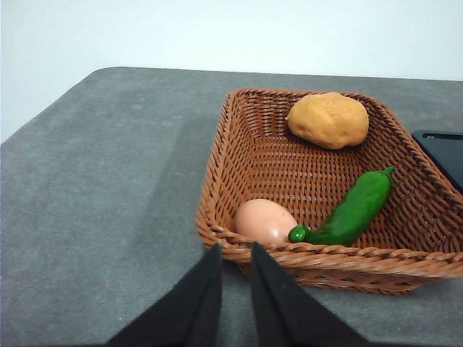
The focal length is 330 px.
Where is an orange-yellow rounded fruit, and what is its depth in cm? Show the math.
Position in the image: (330, 119)
Opposite edges: (293, 105), (366, 134)
Size in pixels = √((366 − 293)² + (134 − 105)²) = 79 px
Real size ≈ 9.1 cm
Depth = focal length × real size / size in pixels = 330 × 9.1 / 79 = 38.0 cm
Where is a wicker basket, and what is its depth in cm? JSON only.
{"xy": [385, 258], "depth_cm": 19.8}
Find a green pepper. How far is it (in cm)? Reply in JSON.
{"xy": [352, 216], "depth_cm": 26.6}
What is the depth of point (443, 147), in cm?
44.6
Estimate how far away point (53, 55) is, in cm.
67.2
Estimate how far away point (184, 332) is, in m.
0.070
